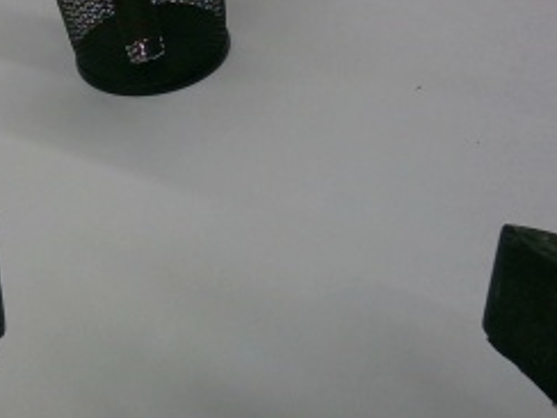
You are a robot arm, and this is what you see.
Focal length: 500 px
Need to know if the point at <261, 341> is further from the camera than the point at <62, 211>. no
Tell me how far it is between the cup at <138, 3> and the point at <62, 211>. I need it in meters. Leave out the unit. 0.09
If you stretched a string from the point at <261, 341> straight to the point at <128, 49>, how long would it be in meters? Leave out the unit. 0.15
